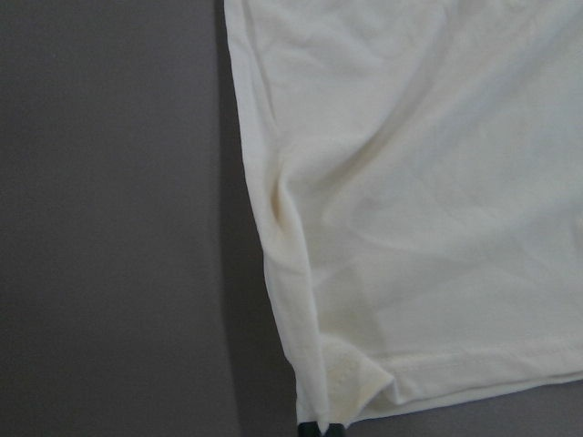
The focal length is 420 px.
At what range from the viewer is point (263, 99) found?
20.3 centimetres

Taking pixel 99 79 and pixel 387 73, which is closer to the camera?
pixel 99 79

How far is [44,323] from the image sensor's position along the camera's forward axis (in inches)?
6.94

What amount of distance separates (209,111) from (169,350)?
0.11 m

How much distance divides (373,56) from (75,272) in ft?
0.57

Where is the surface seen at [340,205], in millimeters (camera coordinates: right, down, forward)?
(23, -8, 205)

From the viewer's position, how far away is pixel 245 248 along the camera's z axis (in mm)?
196

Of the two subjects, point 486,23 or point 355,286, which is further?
point 486,23

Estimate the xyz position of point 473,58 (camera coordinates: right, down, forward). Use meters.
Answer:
(0.097, -0.087, 0.226)

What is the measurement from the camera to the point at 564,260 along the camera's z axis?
22.6cm

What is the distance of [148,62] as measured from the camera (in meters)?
0.19

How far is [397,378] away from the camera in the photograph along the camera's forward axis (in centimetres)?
20.2

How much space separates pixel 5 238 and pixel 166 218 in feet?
0.21

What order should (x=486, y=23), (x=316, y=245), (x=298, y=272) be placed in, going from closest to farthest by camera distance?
(x=298, y=272) < (x=316, y=245) < (x=486, y=23)

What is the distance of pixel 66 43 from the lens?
0.19 m

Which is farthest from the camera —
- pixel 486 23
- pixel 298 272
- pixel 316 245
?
pixel 486 23

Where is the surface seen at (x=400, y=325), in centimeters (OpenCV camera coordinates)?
(5.3, 5.1, 20.8)

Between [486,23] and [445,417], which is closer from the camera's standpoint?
[445,417]

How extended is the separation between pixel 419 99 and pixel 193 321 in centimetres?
15.6

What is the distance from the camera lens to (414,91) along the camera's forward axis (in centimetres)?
21.8

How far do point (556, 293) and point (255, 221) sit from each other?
165 mm

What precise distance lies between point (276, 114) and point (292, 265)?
74mm

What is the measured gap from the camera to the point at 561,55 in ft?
0.78
